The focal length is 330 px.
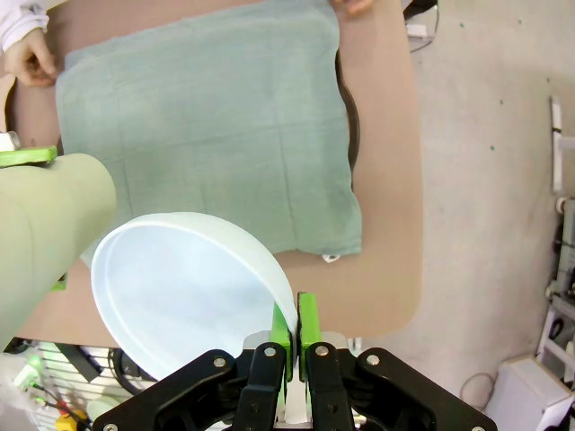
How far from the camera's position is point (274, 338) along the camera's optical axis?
114 mm

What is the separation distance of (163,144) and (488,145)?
1457 millimetres

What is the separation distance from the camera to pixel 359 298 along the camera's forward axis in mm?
458

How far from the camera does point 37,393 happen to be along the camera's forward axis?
61.2cm

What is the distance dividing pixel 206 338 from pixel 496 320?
184.7 centimetres

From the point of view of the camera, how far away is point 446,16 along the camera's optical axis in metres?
1.189

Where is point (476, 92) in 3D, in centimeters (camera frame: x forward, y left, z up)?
(126.5, -87.8, 60.0)

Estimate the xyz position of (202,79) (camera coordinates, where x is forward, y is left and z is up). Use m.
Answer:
(0.392, 0.113, 0.187)

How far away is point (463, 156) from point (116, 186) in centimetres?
140.4

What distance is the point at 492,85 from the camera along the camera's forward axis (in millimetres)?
1255

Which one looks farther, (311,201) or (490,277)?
(490,277)

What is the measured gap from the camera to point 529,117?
1280 mm

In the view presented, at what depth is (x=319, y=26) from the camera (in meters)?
0.367

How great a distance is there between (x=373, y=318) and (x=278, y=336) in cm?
38.7

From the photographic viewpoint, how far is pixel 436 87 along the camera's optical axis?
4.146 feet

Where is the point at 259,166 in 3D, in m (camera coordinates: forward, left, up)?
(0.415, 0.037, 0.071)

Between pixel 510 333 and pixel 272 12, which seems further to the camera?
pixel 510 333

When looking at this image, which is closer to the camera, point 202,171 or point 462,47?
point 202,171

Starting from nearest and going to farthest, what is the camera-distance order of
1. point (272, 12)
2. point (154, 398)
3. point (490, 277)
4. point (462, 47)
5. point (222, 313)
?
point (154, 398) → point (222, 313) → point (272, 12) → point (462, 47) → point (490, 277)

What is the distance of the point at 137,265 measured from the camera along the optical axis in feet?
0.498

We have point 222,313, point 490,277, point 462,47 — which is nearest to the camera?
point 222,313

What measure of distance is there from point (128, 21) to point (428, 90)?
1.264m

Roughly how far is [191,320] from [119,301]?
4.2cm
